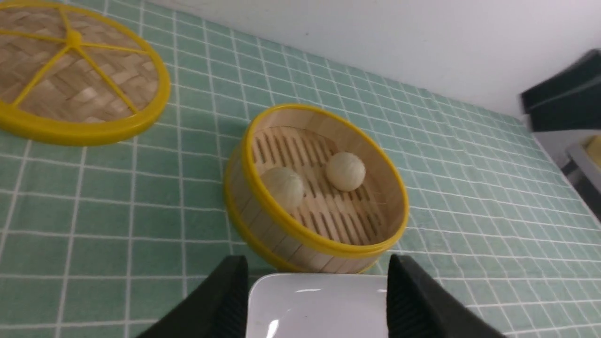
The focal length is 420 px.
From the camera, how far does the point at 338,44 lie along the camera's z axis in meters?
0.81

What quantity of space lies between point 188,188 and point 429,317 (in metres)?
0.40

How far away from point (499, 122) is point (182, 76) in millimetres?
827

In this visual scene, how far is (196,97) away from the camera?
56.6 centimetres

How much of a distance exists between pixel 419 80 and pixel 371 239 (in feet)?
1.79

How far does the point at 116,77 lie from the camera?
47.7cm

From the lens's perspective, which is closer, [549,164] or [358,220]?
[358,220]

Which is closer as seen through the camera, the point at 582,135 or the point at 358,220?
the point at 358,220

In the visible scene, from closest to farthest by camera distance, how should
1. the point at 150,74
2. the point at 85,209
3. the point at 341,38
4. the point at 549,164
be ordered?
the point at 85,209
the point at 150,74
the point at 341,38
the point at 549,164

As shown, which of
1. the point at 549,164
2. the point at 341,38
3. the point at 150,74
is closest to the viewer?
the point at 150,74

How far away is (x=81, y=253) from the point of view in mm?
361

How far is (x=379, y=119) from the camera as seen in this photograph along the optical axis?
781mm

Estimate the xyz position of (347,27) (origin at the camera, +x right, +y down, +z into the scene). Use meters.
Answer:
(0.079, -0.269, 0.777)

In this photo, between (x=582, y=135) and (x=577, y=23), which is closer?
(x=577, y=23)

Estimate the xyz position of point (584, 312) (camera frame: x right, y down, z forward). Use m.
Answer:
(0.454, 0.224, 0.686)

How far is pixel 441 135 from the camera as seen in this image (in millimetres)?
868

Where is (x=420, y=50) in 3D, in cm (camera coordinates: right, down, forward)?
(23.6, -25.0, 86.1)

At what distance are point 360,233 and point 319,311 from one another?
11.2cm

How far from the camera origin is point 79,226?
37.6 centimetres

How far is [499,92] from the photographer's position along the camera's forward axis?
1.03m

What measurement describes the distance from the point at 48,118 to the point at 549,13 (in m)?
0.90

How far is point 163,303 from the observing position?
366 millimetres

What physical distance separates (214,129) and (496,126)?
0.78 m
